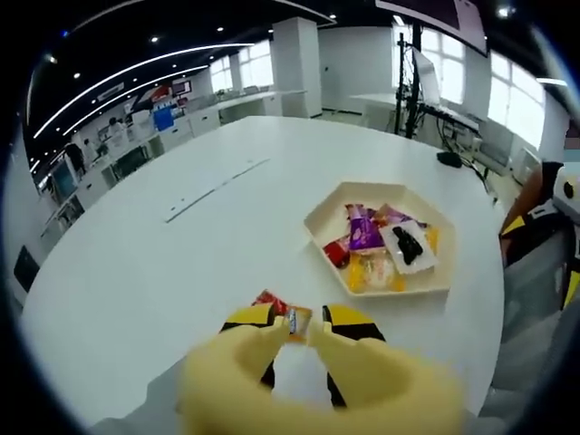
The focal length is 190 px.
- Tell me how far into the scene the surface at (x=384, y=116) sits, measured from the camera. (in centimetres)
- I'd estimate 171.9 centimetres.
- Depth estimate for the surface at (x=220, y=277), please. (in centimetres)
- Roughly 22.0 centimetres from the viewpoint.
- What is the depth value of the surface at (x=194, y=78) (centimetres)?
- 457.5 centimetres from the camera.
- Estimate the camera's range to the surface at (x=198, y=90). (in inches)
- 187.0 inches from the camera.
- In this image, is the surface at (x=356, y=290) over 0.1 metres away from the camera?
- Yep.
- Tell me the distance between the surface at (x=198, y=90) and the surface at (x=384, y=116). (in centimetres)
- It comes to 623.9 centimetres.
